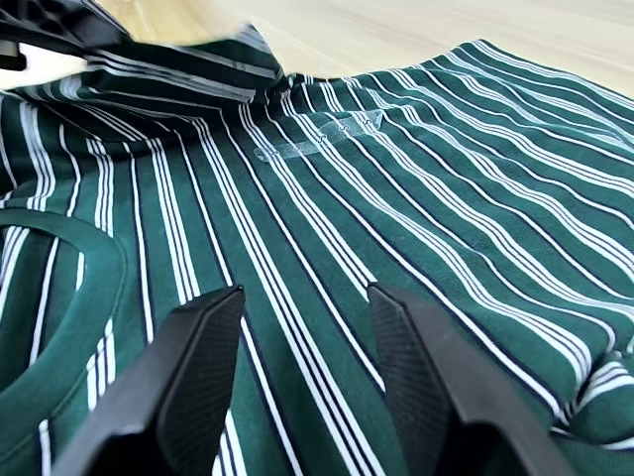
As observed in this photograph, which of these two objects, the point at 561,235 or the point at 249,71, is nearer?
the point at 561,235

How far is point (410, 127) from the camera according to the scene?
22.4 cm

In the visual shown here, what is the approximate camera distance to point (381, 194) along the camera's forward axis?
0.18 meters

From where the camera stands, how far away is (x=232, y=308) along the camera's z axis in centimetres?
8.9

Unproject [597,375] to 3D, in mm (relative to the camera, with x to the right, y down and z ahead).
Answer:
(97, 41, 102)

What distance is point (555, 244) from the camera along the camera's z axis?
14.7 centimetres

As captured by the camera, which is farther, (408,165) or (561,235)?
(408,165)

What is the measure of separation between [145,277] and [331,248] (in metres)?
0.10

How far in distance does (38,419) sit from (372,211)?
17.6 centimetres

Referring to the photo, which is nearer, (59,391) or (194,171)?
(59,391)

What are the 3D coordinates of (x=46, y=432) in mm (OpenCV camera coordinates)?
(-103, 67, 112)

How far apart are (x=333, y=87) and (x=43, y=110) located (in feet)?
0.72

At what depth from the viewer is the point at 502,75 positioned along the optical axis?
25.8cm

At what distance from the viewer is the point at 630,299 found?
12.2 centimetres

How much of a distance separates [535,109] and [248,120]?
0.22 m

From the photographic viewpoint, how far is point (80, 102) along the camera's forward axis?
204 millimetres

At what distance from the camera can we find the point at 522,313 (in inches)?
4.72

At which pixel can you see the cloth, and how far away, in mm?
(416, 159), 200 mm
